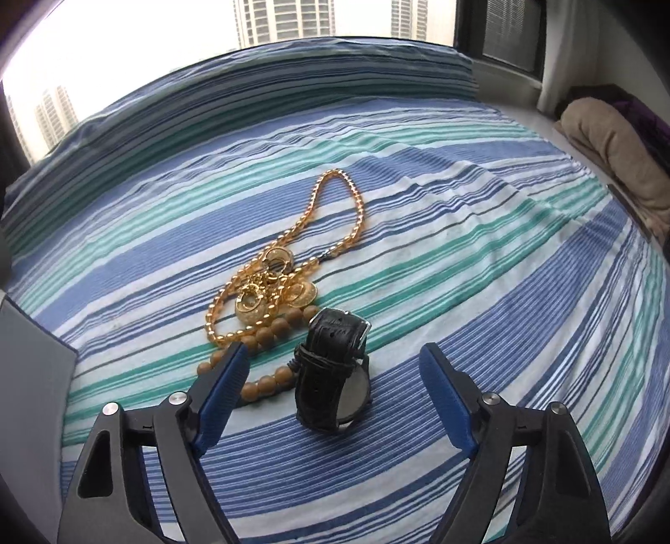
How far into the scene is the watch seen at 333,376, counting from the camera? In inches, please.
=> About 3.2 in from the camera.
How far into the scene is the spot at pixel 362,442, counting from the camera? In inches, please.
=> About 4.6 in from the camera.
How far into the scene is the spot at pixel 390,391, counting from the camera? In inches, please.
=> About 5.3 in from the camera.
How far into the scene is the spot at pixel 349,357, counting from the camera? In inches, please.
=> About 3.2 in from the camera.
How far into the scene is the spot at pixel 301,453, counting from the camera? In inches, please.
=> About 4.5 in from the camera.
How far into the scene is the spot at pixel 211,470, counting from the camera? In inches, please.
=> About 4.2 in from the camera.
